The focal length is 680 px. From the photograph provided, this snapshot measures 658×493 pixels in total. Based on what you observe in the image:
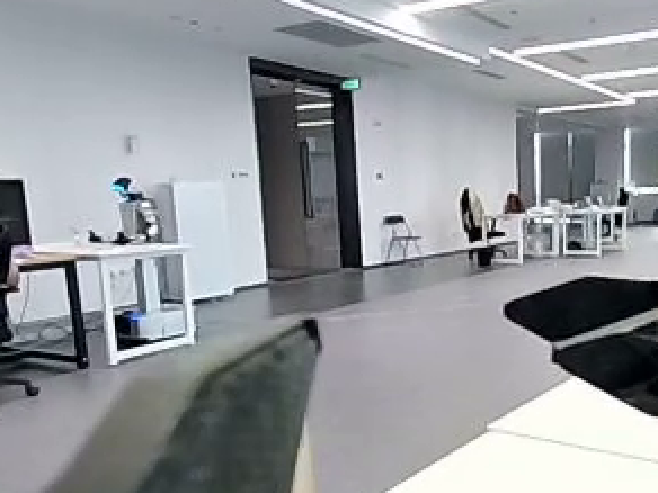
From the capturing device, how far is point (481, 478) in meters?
0.652

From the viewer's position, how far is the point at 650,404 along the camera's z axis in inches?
8.14

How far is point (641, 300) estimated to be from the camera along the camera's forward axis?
224 millimetres

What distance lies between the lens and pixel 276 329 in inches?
3.49

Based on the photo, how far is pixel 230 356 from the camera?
7.7 cm

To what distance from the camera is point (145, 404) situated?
6.9cm

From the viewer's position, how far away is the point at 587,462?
0.675m

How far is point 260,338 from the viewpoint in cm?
8.4
